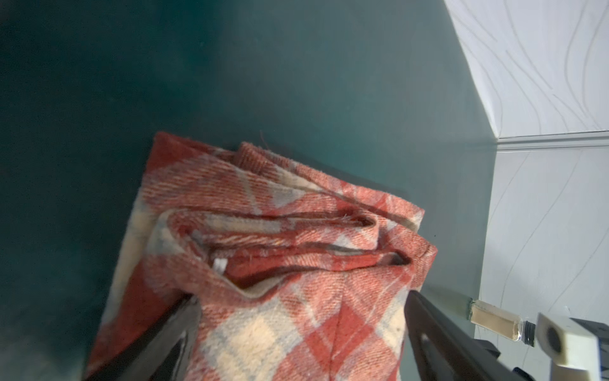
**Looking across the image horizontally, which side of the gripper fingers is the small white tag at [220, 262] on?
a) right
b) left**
b)

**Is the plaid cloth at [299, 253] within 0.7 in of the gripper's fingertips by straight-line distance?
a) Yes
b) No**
b)

